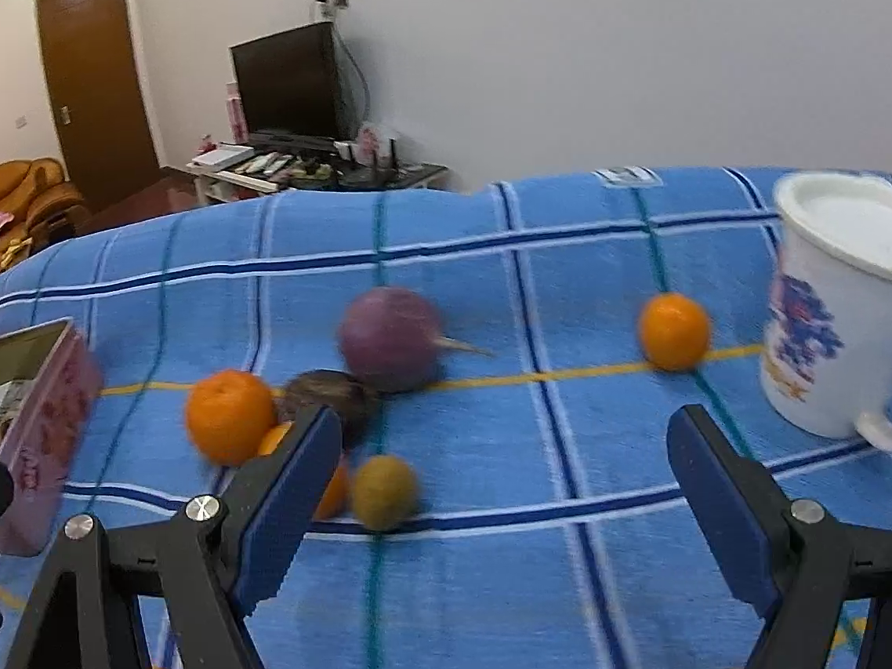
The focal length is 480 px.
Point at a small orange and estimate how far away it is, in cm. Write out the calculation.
Pixel: (672, 321)
Endpoints: (674, 293), (674, 371)
Size in pixels = 371 − 293 = 78 px
Real size ≈ 3.8 cm
Distance from the camera = focal length × real size ÷ size in pixels = 480 × 3.8 ÷ 78 = 23.4 cm
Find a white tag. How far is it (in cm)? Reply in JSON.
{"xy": [611, 176], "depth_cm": 29.2}
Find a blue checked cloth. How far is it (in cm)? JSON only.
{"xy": [559, 611], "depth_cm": 13.2}
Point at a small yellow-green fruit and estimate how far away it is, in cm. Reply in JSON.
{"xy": [380, 494], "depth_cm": 15.8}
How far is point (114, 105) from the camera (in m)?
2.904
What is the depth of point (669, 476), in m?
0.176
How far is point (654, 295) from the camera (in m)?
0.256
